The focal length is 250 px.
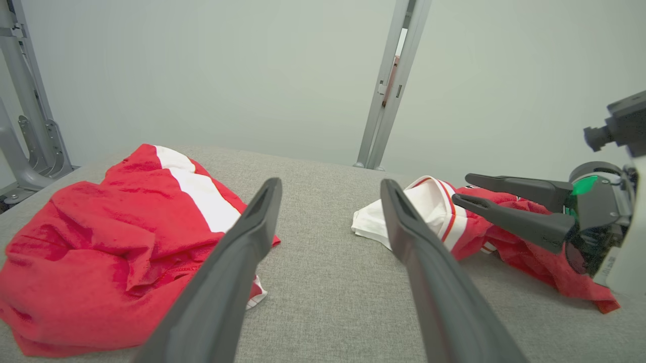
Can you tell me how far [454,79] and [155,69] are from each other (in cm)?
83.9

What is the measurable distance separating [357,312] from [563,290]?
9.39 inches

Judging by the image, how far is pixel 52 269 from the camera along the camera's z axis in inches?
6.51

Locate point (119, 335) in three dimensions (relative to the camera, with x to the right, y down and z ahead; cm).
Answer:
(-13.3, 10.6, 15.3)

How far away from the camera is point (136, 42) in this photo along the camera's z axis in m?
0.65

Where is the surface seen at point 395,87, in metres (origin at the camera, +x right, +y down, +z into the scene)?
(0.207, -0.243, 0.695)

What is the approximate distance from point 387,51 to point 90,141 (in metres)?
0.97

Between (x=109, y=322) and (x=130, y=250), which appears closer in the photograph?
(x=109, y=322)

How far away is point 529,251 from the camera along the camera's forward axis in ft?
0.88

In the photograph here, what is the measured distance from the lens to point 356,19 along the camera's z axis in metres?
0.62

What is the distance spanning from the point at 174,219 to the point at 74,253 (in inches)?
3.10

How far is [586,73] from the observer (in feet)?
2.18

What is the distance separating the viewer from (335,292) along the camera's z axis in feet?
0.77

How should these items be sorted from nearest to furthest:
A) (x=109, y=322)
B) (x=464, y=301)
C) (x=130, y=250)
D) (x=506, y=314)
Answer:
(x=464, y=301) < (x=109, y=322) < (x=130, y=250) < (x=506, y=314)

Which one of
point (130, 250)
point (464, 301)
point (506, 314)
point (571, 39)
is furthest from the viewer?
point (571, 39)

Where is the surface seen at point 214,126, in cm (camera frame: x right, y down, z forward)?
(-33.4, -14.5, 75.8)

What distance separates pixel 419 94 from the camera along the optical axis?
0.70 meters

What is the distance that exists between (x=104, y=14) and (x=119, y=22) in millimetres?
43

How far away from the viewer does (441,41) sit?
63.7cm

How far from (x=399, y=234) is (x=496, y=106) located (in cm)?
82.7

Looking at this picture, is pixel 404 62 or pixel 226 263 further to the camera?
pixel 404 62

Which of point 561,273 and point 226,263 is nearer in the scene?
point 226,263

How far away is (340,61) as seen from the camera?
0.67 meters
